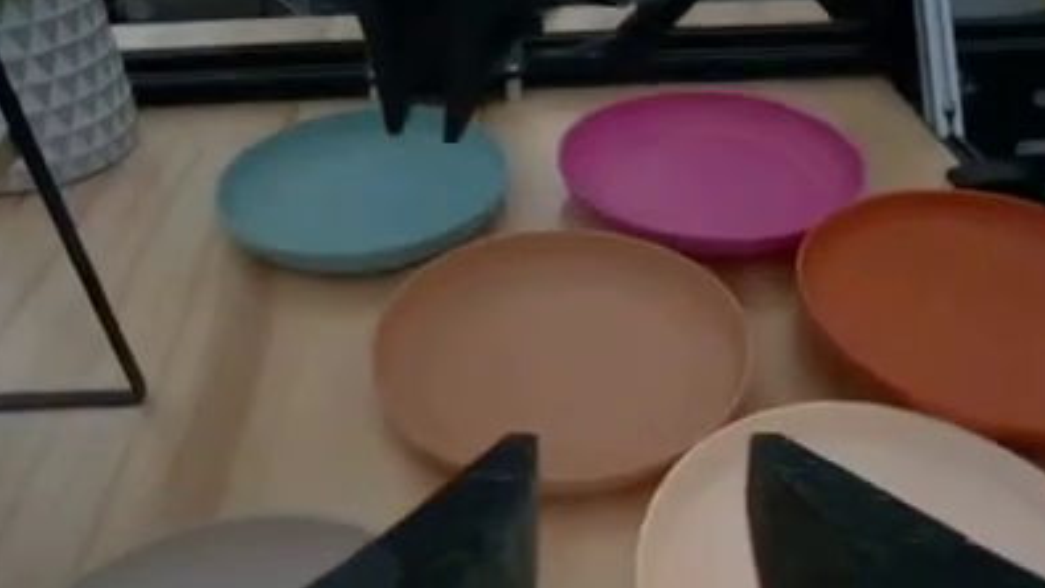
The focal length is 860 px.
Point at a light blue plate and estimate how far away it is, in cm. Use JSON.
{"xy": [363, 192], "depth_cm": 56.5}
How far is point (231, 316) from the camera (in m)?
0.472
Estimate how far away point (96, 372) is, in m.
0.437
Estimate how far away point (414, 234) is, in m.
0.523
